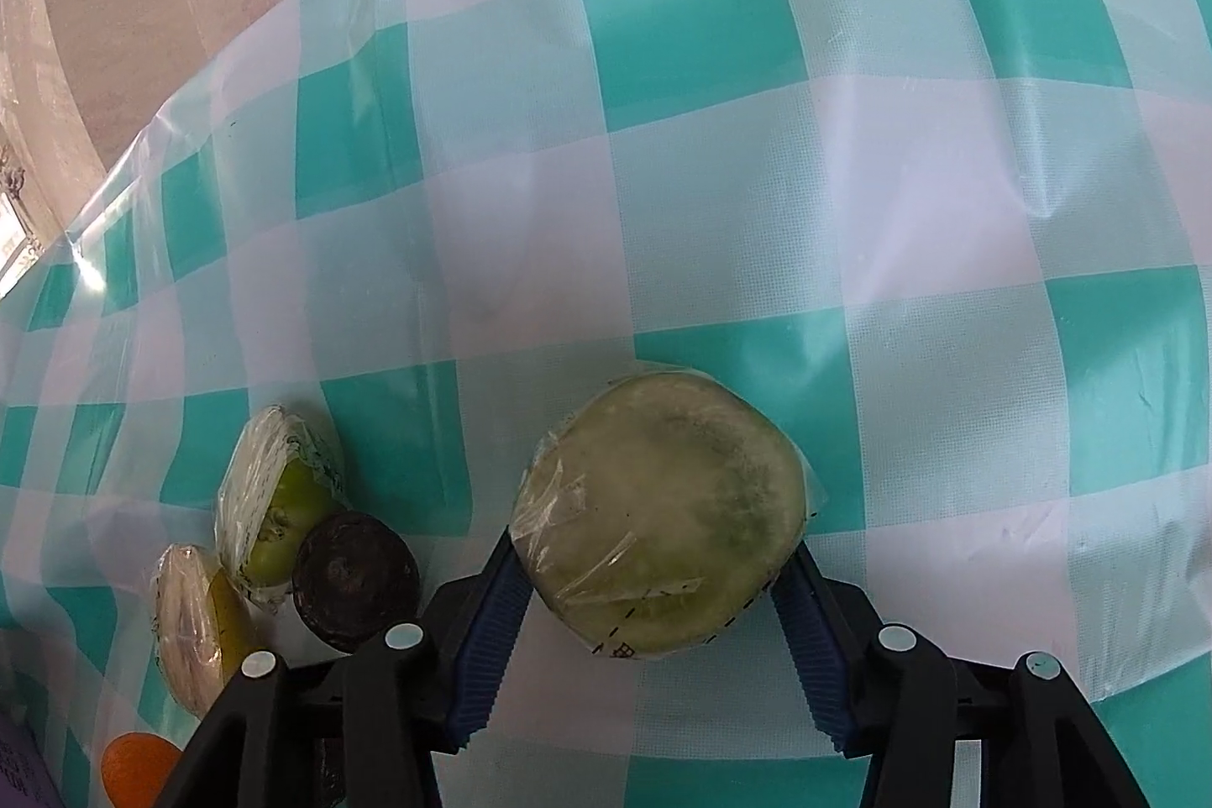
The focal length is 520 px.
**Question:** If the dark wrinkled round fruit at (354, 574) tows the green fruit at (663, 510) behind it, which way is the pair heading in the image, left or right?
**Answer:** left

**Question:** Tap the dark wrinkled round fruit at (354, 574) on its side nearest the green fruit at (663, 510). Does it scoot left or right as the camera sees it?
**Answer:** left

